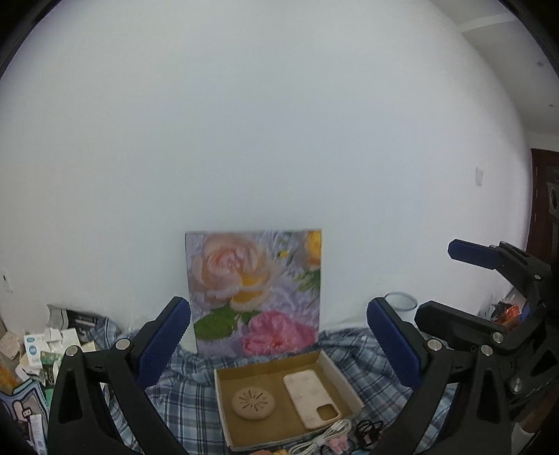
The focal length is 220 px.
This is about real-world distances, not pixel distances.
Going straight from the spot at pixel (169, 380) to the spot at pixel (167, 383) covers 1 cm.
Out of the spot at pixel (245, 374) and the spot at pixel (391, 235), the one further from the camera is the spot at pixel (391, 235).
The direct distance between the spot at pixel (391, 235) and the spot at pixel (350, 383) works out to 42 cm.
